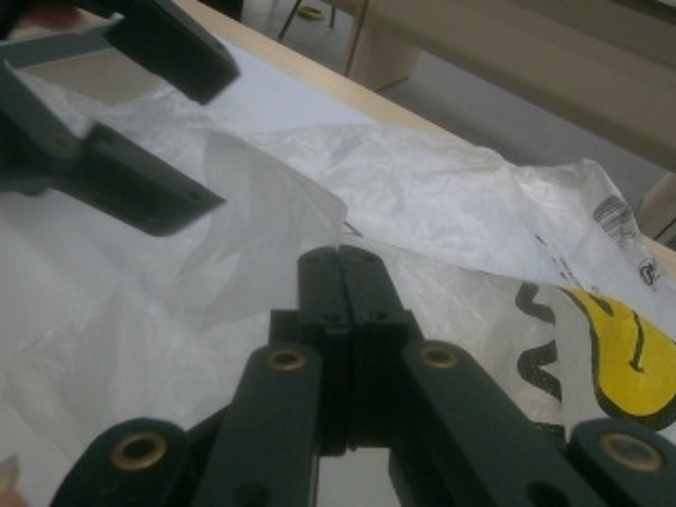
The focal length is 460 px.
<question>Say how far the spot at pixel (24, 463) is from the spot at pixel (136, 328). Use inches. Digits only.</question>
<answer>3.0</answer>
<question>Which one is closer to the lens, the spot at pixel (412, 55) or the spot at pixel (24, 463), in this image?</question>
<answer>spot at pixel (24, 463)</answer>
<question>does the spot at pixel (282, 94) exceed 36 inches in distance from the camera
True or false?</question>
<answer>False</answer>
